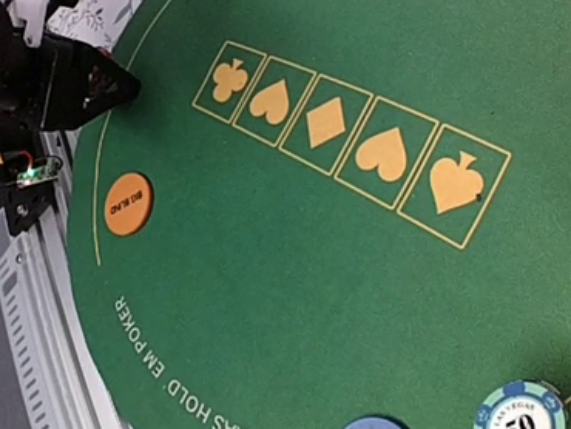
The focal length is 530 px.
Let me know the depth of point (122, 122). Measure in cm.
Roughly 41.5 centimetres.

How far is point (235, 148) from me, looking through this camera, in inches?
Roughly 13.7 inches.

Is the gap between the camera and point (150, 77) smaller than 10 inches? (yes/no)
No.

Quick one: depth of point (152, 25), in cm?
Roughly 42.7 centimetres.

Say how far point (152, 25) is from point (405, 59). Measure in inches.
Roughly 9.4 inches.

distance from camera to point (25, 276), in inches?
Roughly 17.4 inches.

